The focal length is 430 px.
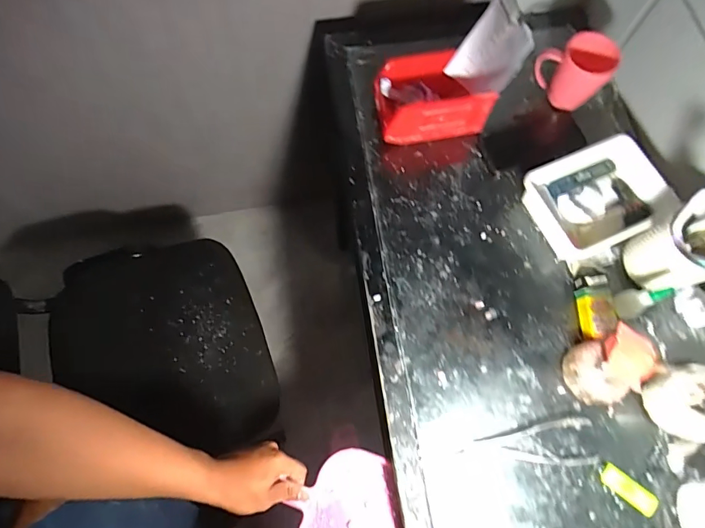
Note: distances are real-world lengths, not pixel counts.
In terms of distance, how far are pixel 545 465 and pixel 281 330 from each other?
0.900 meters

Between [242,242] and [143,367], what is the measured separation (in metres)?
0.562

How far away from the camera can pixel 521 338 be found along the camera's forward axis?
61.1cm

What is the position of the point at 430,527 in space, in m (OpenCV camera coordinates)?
(0.095, 0.323, 0.531)

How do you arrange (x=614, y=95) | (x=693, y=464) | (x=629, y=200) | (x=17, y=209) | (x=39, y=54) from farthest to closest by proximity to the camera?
1. (x=17, y=209)
2. (x=39, y=54)
3. (x=614, y=95)
4. (x=629, y=200)
5. (x=693, y=464)

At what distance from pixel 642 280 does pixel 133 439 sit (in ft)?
2.177

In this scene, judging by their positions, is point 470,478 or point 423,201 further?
point 423,201

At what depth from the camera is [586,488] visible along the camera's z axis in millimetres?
546

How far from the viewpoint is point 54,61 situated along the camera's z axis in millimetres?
884

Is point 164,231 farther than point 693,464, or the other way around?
point 164,231

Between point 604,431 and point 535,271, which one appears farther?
point 535,271

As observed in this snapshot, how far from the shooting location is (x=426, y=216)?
666mm

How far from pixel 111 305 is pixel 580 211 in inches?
36.01

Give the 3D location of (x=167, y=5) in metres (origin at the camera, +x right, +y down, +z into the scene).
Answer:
(-0.333, -0.463, 0.778)

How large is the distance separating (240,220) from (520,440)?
1.077 metres

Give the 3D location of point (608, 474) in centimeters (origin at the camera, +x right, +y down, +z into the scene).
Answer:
(32.3, 26.7, 54.8)

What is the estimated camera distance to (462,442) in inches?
22.19

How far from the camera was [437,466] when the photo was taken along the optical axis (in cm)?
55.7

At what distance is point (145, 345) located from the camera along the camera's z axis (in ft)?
2.974

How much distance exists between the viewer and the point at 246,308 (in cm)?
91.6

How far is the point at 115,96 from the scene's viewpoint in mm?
994

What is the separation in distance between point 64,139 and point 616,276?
1235 millimetres

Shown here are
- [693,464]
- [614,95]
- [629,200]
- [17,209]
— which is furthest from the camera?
[17,209]
